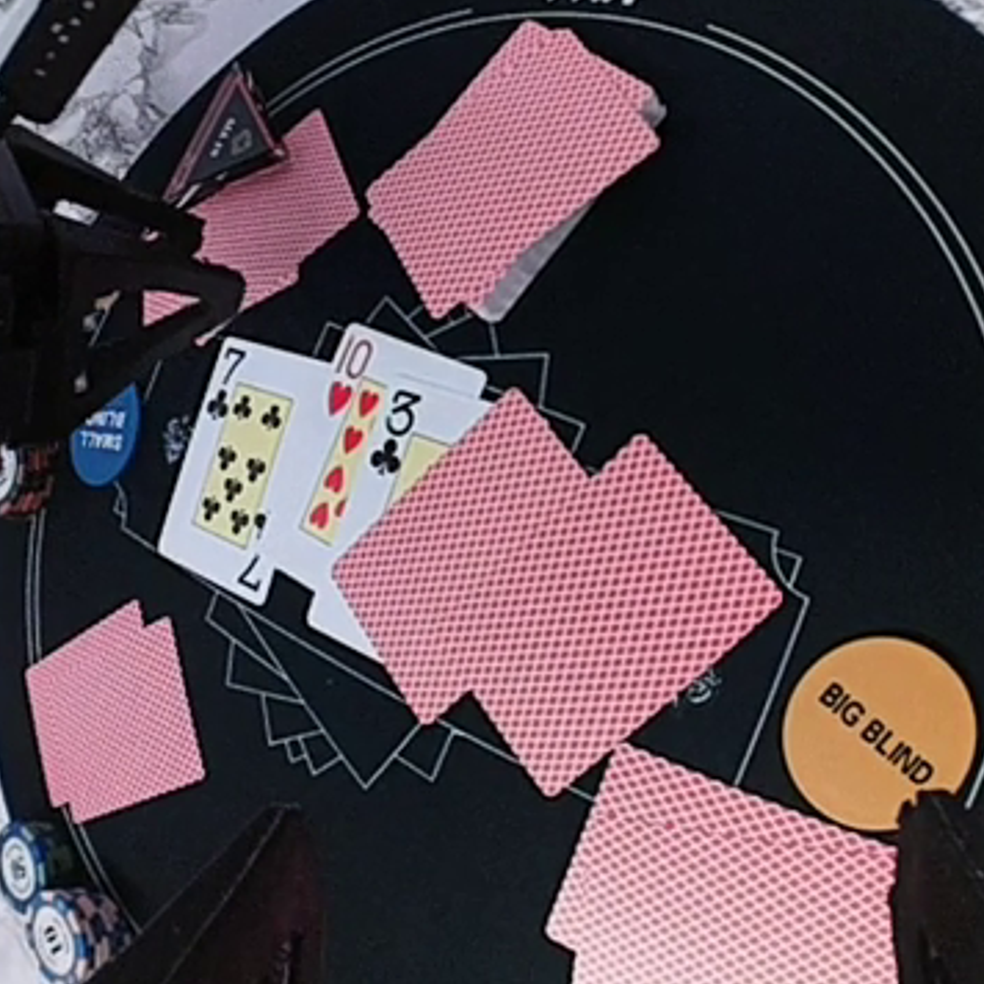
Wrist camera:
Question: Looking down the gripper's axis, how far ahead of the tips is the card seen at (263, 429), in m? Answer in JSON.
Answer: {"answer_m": 0.227}

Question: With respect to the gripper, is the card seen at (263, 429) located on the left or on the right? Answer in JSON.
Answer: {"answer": "left"}

